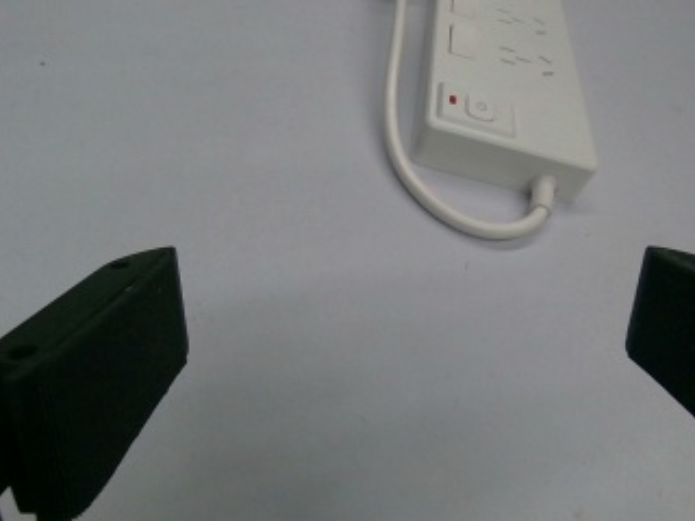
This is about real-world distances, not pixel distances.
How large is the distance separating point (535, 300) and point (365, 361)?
0.261 ft

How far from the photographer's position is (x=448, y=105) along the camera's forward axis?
0.214 metres

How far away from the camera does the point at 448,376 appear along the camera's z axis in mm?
168

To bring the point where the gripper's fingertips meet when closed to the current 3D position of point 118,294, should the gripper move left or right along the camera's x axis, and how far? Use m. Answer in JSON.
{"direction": "left", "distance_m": 0.052}

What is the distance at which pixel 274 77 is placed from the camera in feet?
0.802

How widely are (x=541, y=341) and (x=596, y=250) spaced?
0.211ft

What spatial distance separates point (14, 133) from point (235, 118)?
3.43 inches

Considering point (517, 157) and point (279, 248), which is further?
point (517, 157)

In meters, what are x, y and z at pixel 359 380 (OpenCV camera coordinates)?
(0.004, 0.041, 0.161)

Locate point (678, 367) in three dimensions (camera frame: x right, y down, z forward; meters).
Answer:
(0.059, 0.019, 0.080)

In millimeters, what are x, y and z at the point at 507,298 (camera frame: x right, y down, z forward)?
(66, 16, 191)

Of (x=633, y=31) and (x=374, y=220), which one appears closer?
(x=374, y=220)

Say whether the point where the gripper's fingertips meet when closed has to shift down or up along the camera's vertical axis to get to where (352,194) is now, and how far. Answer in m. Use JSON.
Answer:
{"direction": "up", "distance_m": 0.036}

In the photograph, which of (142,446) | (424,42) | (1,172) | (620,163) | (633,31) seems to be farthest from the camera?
(633,31)

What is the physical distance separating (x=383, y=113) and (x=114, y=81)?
128mm

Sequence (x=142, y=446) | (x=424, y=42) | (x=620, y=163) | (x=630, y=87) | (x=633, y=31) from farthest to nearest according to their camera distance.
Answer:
1. (x=633, y=31)
2. (x=630, y=87)
3. (x=424, y=42)
4. (x=620, y=163)
5. (x=142, y=446)

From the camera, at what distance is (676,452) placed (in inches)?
6.55

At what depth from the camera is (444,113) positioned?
0.210m

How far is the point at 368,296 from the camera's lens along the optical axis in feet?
0.591

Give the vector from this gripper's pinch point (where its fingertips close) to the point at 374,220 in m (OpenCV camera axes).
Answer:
(-0.005, -0.024, 0.090)

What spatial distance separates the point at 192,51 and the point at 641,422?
0.265 m

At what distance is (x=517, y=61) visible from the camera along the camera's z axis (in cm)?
25.2

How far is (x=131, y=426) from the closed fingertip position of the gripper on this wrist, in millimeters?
66

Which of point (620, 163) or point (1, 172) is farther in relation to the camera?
point (620, 163)

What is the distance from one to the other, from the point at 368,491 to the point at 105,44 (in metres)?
0.234

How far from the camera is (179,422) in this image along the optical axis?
0.475ft

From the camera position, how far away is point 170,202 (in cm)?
18.9
